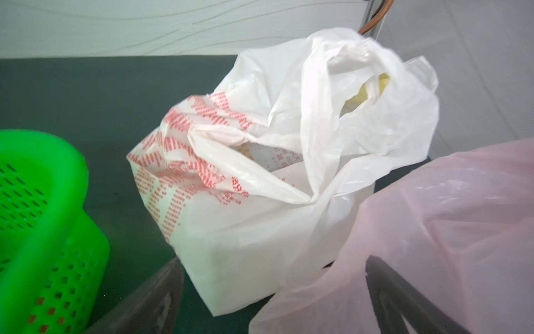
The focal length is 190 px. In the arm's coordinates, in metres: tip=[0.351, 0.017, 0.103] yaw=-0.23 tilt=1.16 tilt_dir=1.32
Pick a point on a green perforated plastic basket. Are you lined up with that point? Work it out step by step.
Green perforated plastic basket: at (54, 246)
Spot straight below the gripper: (263, 293)
Gap right in the picture ≈ -0.111 m
Gap up in the picture ≈ 0.010 m
Picture right, in the arm's axes = (cos(yaw), sin(yaw)) = (cos(-0.23), sin(-0.23)) = (0.974, -0.228)
Picture up, in the arm's axes = (-sin(yaw), cos(yaw)) = (0.228, 0.974)
Move = gap right × picture right + gap up × picture up = -0.111 × (0.974, -0.228) + 0.010 × (0.228, 0.974) = (-0.106, 0.035) m
Goal = tip + move = (0.351, 0.017) + (-0.106, 0.035) = (0.245, 0.052) m
Distance to move = √((-0.106)² + 0.035²) = 0.112 m
Lined up (within 0.02 m)? 0.112 ≥ 0.02, so no
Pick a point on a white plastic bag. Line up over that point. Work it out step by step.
White plastic bag: at (254, 226)
Spot straight below the gripper: (263, 293)
Gap right in the picture ≈ -0.007 m
Gap up in the picture ≈ 0.036 m
Picture right, in the arm's axes = (cos(yaw), sin(yaw)) = (cos(-0.23), sin(-0.23)) = (0.974, -0.228)
Picture up, in the arm's axes = (-sin(yaw), cos(yaw)) = (0.228, 0.974)
Move = gap right × picture right + gap up × picture up = -0.007 × (0.974, -0.228) + 0.036 × (0.228, 0.974) = (0.001, 0.037) m
Goal = tip + move = (0.351, 0.017) + (0.001, 0.037) = (0.352, 0.054) m
Distance to move = √(0.001² + 0.037²) = 0.037 m
Lined up before moving (within 0.02 m)? 0.037 ≥ 0.02, so no
